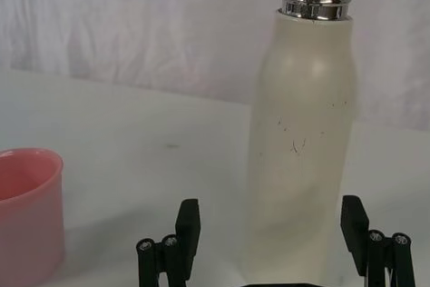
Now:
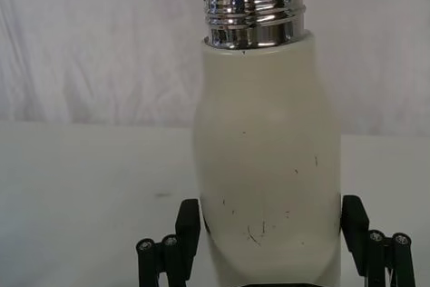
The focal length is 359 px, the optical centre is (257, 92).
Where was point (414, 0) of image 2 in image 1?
[400, 9]
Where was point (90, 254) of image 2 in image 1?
[111, 184]
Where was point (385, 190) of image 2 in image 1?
[359, 161]
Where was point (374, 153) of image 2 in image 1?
[351, 134]
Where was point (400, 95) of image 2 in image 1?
[377, 90]
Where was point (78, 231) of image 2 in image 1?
[97, 165]
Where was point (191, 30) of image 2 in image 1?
[202, 7]
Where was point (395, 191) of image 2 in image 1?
[367, 162]
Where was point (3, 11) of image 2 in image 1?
out of view
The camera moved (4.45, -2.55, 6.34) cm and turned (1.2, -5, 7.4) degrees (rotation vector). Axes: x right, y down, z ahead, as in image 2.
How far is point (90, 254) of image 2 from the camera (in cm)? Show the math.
Match in image 1: (111, 184)
Lens distortion: small
With the camera's turn undone = (111, 184) rotated by (-1.2, 5, -7.4) degrees = (159, 205)
Disparity in x = 159 - 90 = 69 px
Pixels from centre = 159 - 257 = -98 px
Depth = (focal length · move right - pixels from centre · move ahead) / disparity = (359 · 4.45 - (-98) · 6.34) / 69 = (1597.55 - (-621.32)) / 69 = 2218.87 / 69 = 32.2 cm
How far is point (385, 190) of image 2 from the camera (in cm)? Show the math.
Match in image 1: (359, 161)
Lens distortion: small
With the camera's turn undone = (359, 161) rotated by (-1.2, 5, -7.4) degrees = (403, 155)
Disparity in y = 155 - 190 = -35 px
Pixels from centre = 155 - 92 = 63 px
Depth = (focal length · move down - pixels from centre · move ahead) / disparity = (359 · (-2.55) - 63 · 6.34) / (-35) = (-915.45 - 399.42) / (-35) = -1314.87 / (-35) = 37.6 cm
